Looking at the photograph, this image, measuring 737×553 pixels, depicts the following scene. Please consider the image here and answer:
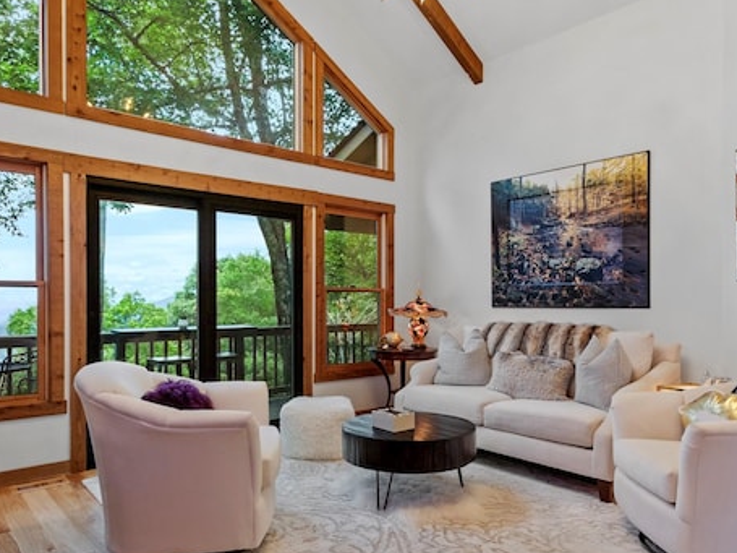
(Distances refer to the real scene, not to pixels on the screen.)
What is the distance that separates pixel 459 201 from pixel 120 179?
127 inches

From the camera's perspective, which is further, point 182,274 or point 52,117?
point 182,274

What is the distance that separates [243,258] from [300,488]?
7.43 feet

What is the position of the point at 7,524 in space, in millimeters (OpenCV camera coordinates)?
(-1934, 1331, 2948)

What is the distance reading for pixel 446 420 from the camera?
11.1 feet

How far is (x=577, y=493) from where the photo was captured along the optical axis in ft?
10.7

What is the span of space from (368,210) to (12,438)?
3655 mm

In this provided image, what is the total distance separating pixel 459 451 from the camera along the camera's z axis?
299cm

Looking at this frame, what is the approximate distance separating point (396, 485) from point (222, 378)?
201 centimetres

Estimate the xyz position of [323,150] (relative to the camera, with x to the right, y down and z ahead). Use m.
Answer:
(-0.44, -1.24, 5.50)

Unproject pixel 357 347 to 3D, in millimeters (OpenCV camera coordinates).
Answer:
(-116, 753, 5763)

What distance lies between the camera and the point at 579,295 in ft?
15.2

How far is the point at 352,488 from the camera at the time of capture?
11.0 feet

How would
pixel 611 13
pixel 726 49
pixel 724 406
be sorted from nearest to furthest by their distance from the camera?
pixel 724 406
pixel 726 49
pixel 611 13

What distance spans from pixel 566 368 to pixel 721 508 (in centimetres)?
174

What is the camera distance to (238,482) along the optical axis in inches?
93.1

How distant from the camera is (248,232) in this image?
503 centimetres

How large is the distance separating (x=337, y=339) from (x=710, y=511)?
152 inches

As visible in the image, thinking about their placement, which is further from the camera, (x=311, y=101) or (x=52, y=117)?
(x=311, y=101)

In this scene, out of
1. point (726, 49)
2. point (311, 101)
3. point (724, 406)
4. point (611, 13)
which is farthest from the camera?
point (311, 101)

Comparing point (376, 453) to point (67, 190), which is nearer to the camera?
point (376, 453)

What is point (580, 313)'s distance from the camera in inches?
183

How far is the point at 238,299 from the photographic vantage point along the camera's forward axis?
16.1 ft
